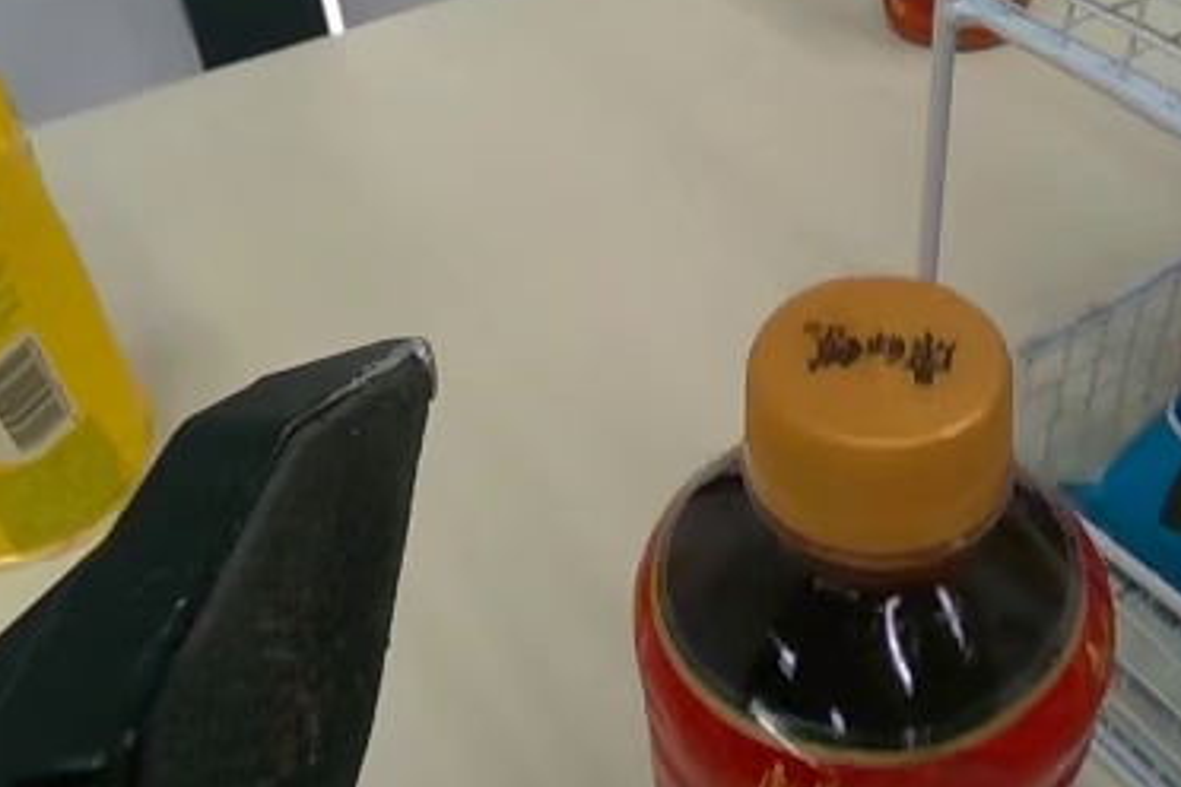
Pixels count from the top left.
Looking at a transparency of this image from its reverse side, is the gold cap near (874, 376) to the left or right?
left
If the dark red bottle near (868, 607) swapped spots with whatever lies at the centre of the frame, would the centre item head left or right?
right
